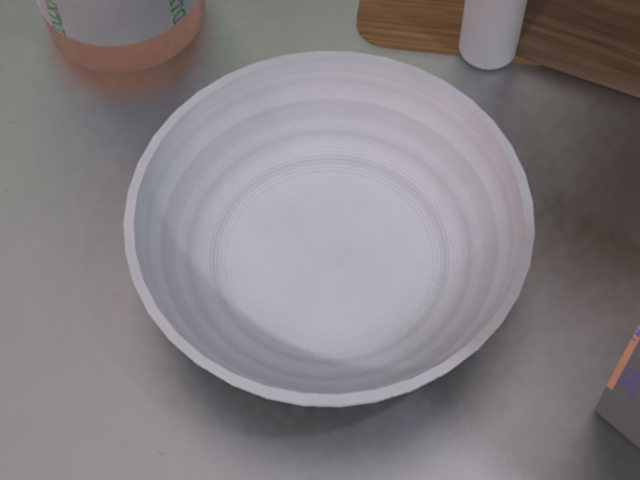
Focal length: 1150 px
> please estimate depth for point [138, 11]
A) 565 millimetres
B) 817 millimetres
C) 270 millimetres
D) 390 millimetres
D) 390 millimetres
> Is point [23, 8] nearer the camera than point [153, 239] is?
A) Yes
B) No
B) No
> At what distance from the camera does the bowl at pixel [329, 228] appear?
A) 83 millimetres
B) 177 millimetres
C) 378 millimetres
C) 378 millimetres
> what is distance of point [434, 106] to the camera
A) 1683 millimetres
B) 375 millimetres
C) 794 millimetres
B) 375 millimetres
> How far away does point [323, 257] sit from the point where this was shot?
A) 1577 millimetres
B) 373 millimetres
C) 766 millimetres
B) 373 millimetres
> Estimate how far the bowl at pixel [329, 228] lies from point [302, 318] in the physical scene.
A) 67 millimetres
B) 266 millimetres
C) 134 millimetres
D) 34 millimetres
D) 34 millimetres
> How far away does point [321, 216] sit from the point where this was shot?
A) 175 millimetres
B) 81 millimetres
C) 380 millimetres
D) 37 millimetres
C) 380 millimetres
